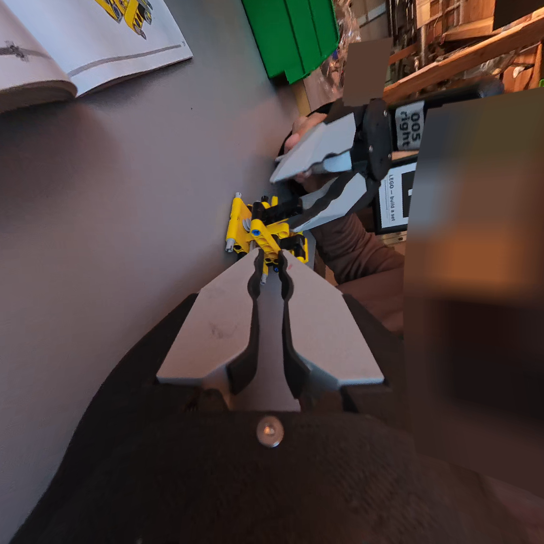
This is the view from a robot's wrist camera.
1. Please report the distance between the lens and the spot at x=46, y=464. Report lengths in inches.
About 2.5 in.
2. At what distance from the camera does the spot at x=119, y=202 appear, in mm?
Its depth is about 96 mm.
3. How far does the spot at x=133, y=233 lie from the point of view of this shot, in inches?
Estimated at 3.9 in.
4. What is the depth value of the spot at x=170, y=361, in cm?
Maybe 6.9 cm.
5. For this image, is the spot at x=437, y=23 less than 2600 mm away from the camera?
No.
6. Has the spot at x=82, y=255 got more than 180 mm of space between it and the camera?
No.
